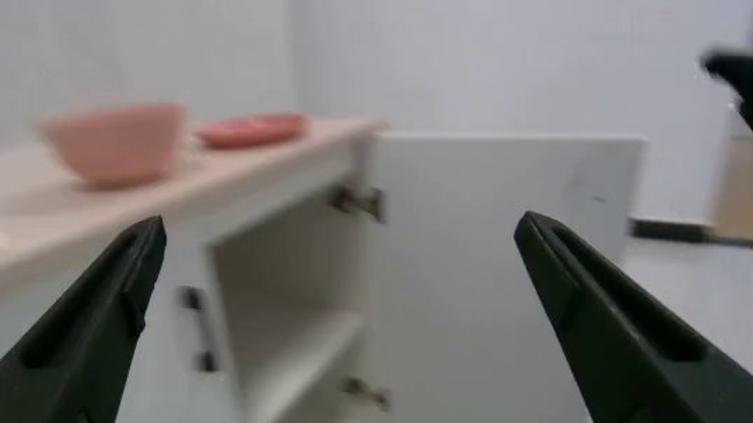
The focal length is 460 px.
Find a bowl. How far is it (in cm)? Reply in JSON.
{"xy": [115, 144], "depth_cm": 45.5}
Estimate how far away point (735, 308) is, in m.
1.393
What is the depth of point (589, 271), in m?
0.100
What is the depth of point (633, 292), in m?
0.091
